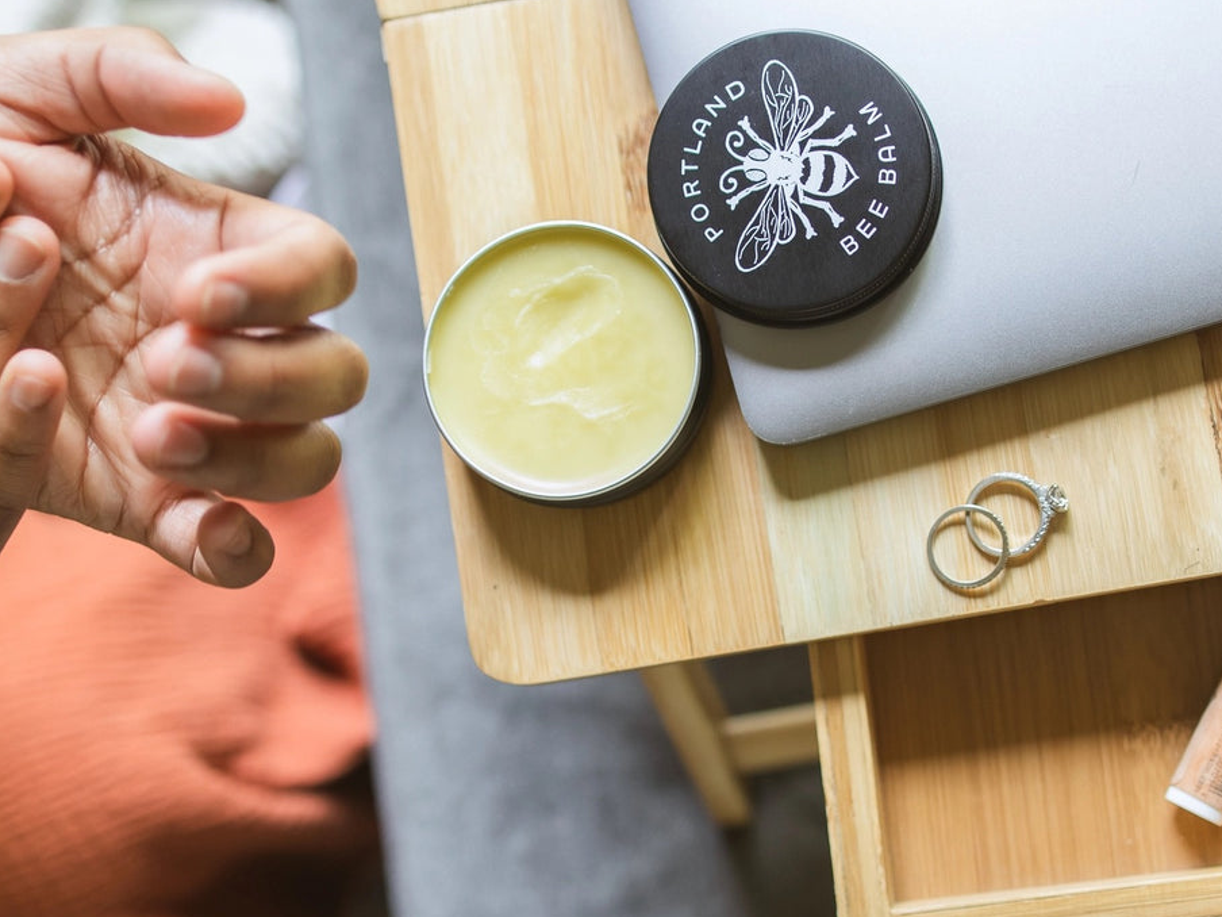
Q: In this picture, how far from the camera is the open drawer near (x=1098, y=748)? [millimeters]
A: Roughly 463mm
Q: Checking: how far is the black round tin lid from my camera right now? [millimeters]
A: Roughly 393mm
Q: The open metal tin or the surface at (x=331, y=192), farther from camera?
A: The surface at (x=331, y=192)
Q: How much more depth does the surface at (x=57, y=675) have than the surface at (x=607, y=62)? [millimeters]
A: Roughly 102mm
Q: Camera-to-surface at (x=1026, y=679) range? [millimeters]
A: Roughly 470mm
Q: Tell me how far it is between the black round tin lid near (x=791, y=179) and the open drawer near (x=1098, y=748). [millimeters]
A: Roughly 181mm
